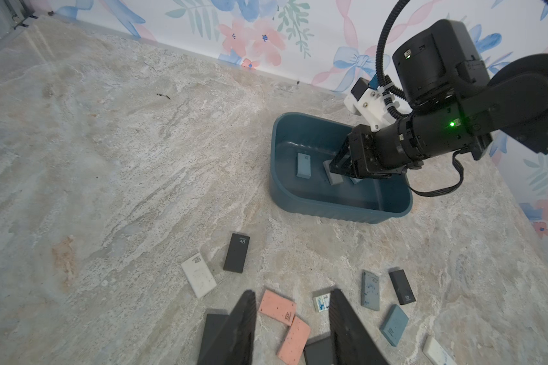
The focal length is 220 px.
the pink eraser L/R of the gripper	left
the pink eraser offset above or below gripper aim (wrist camera) (inches)	6.8 down
forward distance from fingertips along the gripper's pointing direction to the pink eraser (inches)	4.3
